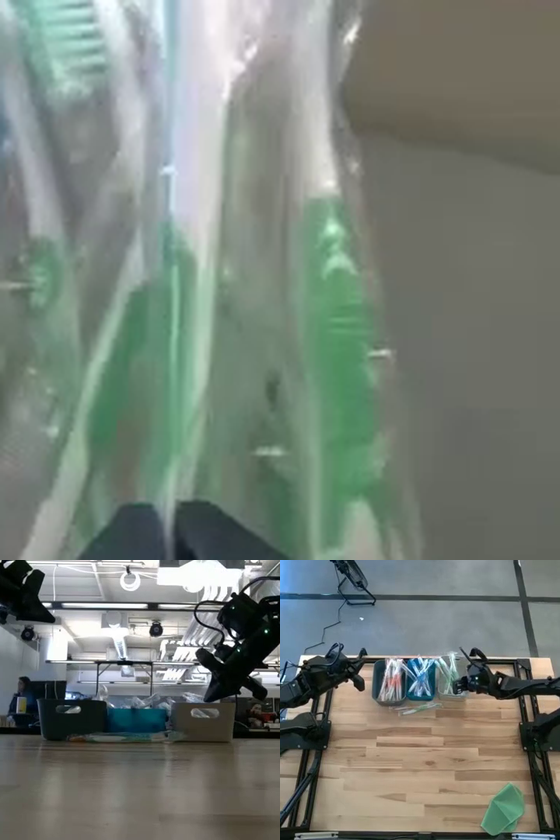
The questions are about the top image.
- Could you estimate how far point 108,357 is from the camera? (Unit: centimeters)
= 14.4
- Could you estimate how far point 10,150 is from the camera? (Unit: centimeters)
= 16.0
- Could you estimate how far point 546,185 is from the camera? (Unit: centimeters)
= 22.1
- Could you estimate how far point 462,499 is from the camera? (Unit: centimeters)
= 19.1
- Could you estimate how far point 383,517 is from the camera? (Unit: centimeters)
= 15.0
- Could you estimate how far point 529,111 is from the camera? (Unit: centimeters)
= 21.1
